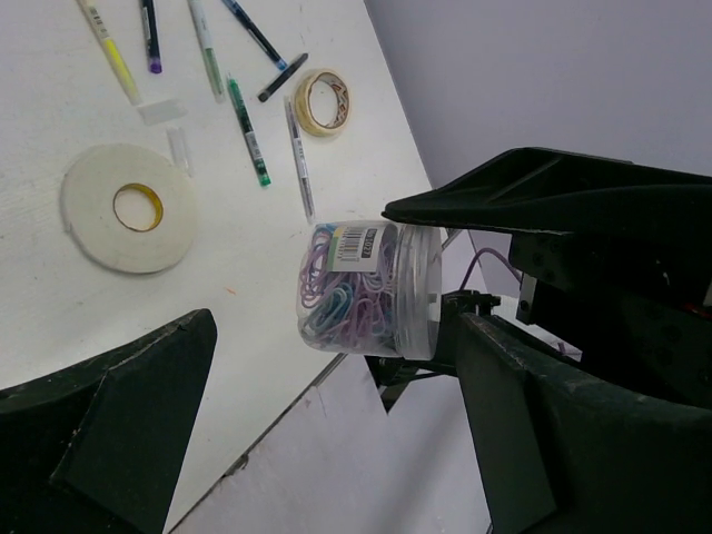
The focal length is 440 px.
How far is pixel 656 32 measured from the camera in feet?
1.84

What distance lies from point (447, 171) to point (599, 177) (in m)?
0.65

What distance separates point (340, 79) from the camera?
58.6cm

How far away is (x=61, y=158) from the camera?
335mm

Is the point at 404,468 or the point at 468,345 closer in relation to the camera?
the point at 468,345

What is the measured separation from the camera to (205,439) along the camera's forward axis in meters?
0.40

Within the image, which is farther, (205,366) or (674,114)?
(674,114)

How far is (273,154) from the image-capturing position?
0.50 meters

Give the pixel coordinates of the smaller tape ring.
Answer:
[324,102]

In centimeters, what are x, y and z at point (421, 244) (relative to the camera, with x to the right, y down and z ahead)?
(2.8, -1.0, 16.8)

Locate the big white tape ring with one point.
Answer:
[128,207]

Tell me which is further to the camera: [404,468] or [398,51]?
[398,51]

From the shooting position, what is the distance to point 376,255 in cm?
16.8

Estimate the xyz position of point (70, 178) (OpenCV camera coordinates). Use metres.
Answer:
(-0.213, -0.071, 0.333)

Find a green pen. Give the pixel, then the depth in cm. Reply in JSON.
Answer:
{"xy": [250, 132], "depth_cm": 47.1}

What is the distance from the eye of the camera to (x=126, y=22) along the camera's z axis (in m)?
0.39

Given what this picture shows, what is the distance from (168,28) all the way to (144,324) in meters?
0.28

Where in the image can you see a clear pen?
(298,161)

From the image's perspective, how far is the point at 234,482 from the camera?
0.41 m

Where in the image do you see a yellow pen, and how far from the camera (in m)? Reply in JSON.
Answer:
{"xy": [106, 38], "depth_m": 0.366}

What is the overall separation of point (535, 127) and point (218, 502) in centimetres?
67.5

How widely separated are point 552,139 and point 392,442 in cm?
52.5
